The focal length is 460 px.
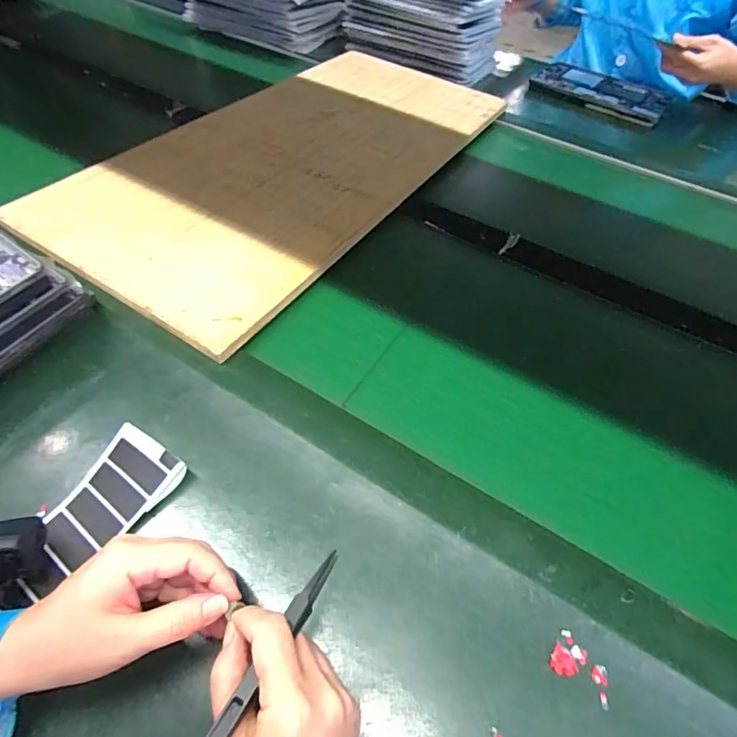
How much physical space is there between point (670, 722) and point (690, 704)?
17 millimetres

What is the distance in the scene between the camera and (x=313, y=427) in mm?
395

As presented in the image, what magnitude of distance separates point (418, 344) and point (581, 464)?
18.4cm

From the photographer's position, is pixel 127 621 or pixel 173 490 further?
pixel 173 490

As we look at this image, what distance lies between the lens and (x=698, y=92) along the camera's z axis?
37.89 inches

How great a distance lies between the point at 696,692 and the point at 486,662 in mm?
132

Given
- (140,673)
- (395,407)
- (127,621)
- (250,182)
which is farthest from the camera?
(250,182)

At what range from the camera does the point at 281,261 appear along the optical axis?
0.494 m

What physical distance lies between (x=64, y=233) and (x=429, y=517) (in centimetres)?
48.6

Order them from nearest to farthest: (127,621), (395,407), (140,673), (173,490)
(127,621), (140,673), (173,490), (395,407)

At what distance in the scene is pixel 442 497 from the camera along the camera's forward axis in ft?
1.205

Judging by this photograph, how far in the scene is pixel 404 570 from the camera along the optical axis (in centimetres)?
34.0

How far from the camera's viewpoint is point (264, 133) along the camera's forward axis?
2.156ft

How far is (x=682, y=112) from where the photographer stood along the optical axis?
0.937 m

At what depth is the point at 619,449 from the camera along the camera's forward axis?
410 millimetres

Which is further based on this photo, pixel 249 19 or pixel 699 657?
pixel 249 19

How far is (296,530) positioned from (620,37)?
118.6 cm

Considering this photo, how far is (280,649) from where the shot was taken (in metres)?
0.248

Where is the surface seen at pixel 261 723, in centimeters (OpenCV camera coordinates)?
(-5.1, 16.8, 23.6)

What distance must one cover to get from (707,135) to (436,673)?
45.34 inches

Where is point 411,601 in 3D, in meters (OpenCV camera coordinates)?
(0.029, 0.157, 0.330)

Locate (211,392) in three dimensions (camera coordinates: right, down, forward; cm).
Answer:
(-13.9, 1.9, 41.2)

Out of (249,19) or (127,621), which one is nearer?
(127,621)
